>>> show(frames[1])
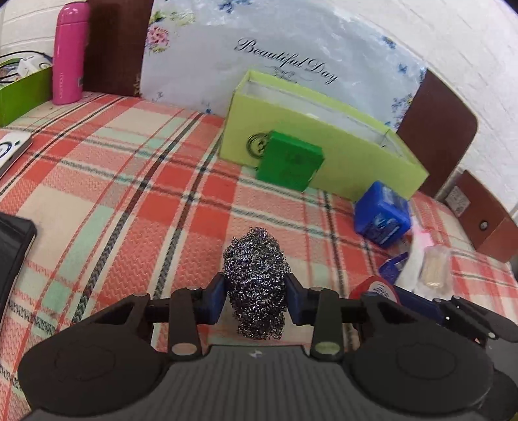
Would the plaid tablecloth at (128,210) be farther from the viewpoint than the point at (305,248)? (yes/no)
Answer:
no
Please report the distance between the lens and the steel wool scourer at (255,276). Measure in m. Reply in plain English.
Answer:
I'd say 0.136m.
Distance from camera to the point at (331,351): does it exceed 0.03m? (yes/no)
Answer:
yes
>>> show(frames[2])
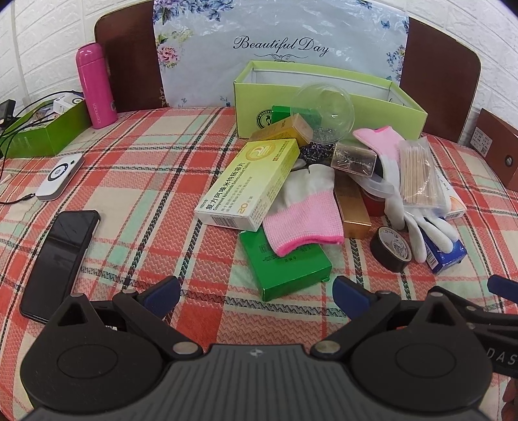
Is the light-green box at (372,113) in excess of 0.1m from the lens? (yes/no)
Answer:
yes
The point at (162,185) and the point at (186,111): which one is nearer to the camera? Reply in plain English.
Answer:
the point at (162,185)
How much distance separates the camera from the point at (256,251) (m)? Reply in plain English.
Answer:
0.196m.
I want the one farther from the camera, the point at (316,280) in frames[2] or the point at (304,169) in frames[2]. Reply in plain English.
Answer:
My answer is the point at (304,169) in frames[2].
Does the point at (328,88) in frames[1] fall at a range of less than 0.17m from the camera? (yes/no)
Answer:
no
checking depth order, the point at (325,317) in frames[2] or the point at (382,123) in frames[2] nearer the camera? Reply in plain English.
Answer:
Going with the point at (325,317) in frames[2].
